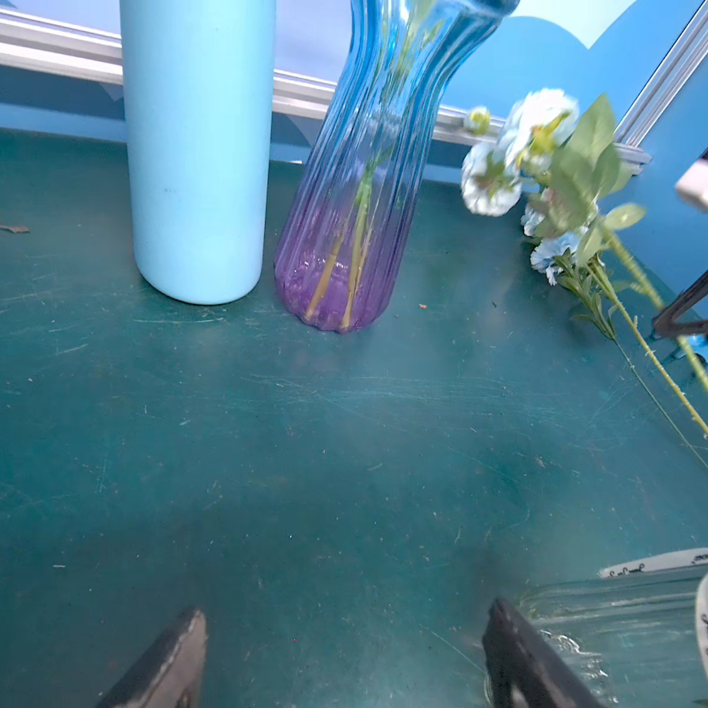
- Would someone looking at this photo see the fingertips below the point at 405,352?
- Yes.
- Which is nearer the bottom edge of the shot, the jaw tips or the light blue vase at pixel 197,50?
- The jaw tips are closer to the bottom edge than the light blue vase at pixel 197,50.
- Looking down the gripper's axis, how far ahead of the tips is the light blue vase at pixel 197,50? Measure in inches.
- 7.0 inches or so.
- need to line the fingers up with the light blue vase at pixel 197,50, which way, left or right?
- The answer is left.
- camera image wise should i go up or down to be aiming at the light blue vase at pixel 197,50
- Direction: up.
